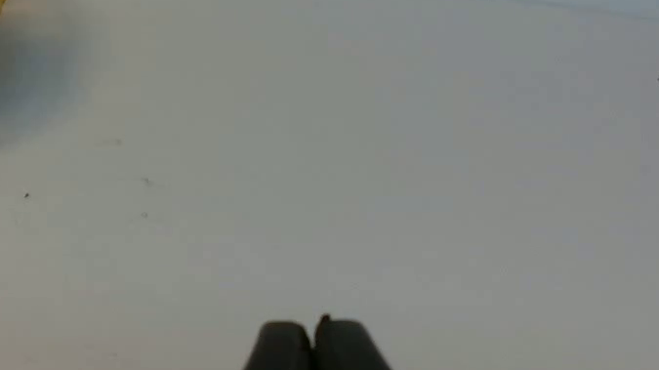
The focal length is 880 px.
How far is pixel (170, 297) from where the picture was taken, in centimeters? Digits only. 32.0
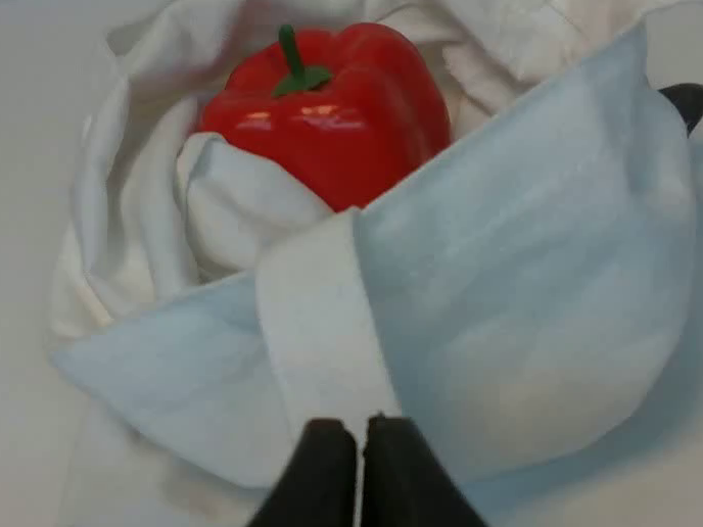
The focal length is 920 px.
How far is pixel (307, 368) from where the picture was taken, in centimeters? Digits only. 19.4
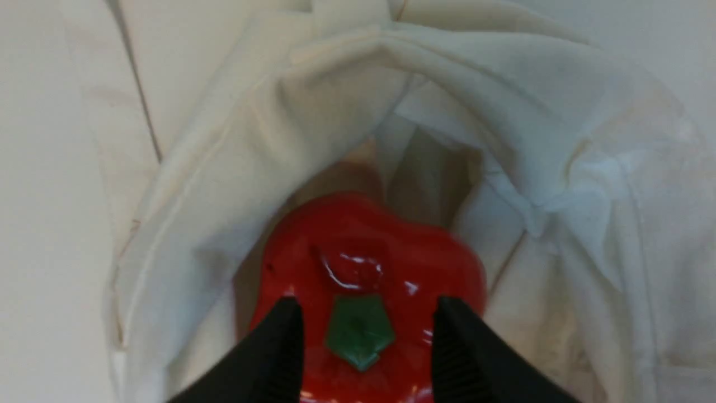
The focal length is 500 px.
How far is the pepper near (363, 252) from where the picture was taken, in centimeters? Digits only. 15.3
